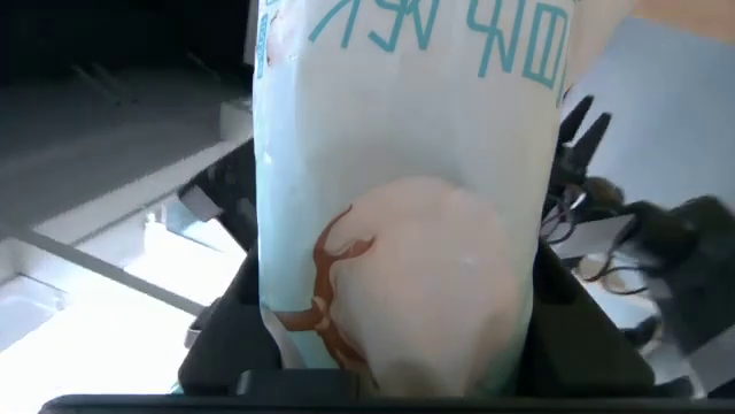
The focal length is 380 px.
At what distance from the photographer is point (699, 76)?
1820mm

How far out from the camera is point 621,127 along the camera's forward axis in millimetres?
2324
